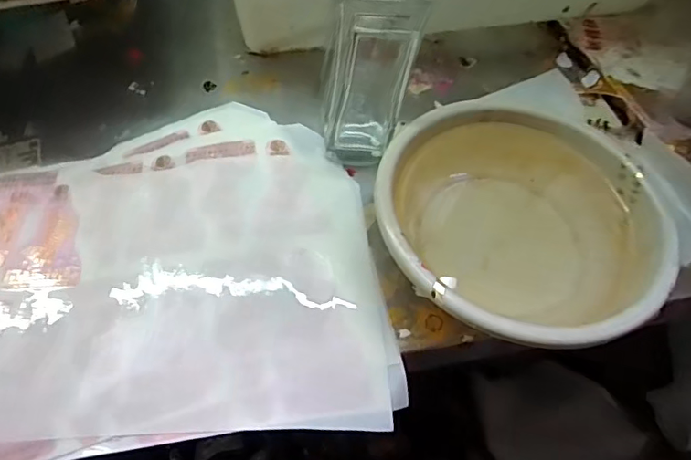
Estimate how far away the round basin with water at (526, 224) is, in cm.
38.2
